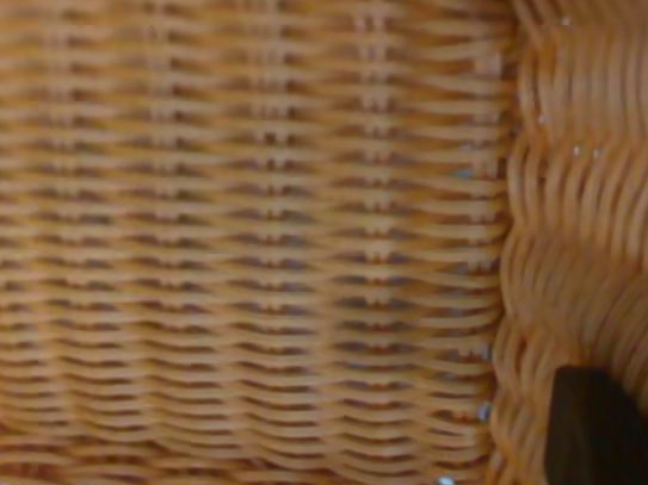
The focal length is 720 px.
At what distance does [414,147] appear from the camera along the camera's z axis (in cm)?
16.8

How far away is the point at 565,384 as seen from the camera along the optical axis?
117mm

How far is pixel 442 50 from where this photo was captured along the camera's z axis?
16.1 cm

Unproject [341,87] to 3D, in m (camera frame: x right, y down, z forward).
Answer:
(0.004, -0.035, 0.165)

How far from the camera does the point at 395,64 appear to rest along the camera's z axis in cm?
16.3

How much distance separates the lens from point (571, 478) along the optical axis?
9.3cm

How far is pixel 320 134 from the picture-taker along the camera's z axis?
0.551ft

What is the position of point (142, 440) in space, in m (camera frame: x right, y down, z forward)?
(-0.049, 0.053, 0.197)

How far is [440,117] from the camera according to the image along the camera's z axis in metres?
0.165

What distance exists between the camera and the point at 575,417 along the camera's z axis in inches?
4.14
